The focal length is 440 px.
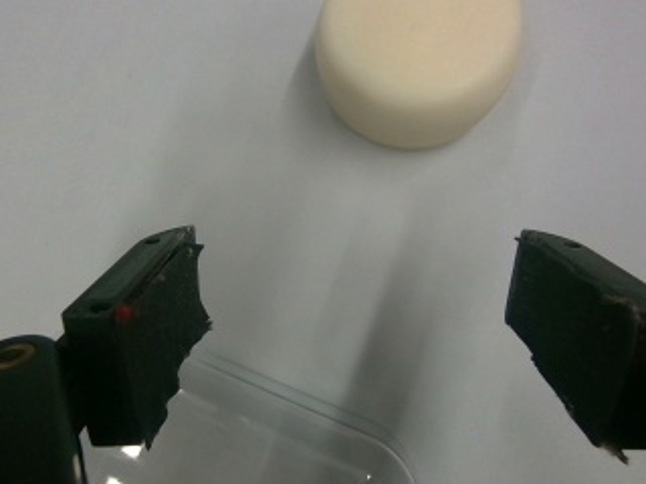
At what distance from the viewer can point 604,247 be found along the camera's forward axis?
15.3 cm

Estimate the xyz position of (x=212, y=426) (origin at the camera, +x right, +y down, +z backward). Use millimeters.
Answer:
(-39, 66, -156)

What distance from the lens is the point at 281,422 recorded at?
0.154 metres

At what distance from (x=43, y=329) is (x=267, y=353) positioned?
90 mm

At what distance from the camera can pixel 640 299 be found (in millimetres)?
68

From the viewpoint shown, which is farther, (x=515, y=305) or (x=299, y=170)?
(x=299, y=170)

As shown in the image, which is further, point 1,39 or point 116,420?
point 1,39

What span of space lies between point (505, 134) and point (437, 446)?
0.375ft

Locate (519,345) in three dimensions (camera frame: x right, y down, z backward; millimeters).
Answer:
(67, 36, -151)

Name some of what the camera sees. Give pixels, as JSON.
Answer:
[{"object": "clear container", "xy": [291, 432]}]

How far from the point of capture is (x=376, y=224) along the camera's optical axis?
0.163 metres

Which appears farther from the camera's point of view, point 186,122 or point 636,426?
point 186,122

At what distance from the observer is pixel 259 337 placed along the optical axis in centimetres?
16.0

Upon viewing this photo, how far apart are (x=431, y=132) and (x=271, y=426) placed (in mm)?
115

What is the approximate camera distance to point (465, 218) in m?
0.160

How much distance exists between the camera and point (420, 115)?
0.450 feet

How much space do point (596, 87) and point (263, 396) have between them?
167 millimetres

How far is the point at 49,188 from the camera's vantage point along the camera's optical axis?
7.07 inches
